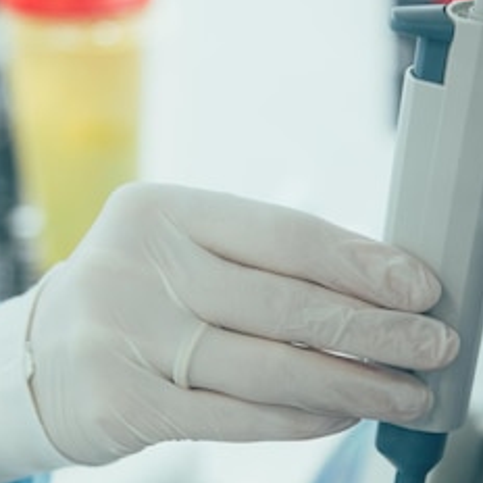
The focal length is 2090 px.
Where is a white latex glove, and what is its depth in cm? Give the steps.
Position in the image: (225, 325)
Opposite edges: (30, 334), (454, 334)
Apparent size = 454 - 30 = 424 px
True size ≈ 13.9 cm
Distance from the camera = focal length × true size / apparent size = 2090 × 13.9 / 424 = 68.5 cm
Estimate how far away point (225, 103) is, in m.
1.416
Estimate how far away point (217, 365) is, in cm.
68.2
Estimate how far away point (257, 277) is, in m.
0.677
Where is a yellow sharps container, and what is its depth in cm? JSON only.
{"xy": [78, 82], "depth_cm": 117.9}
